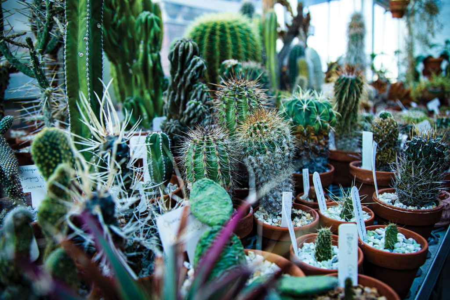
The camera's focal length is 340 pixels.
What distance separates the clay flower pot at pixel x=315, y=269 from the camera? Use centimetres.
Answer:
38.8
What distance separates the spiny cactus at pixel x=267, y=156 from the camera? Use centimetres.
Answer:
50.5
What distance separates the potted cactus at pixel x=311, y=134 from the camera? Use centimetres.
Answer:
65.5
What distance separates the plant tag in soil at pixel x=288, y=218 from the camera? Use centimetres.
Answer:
44.3
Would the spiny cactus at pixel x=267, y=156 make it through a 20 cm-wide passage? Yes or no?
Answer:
Yes
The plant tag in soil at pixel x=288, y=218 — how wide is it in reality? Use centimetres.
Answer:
1.2
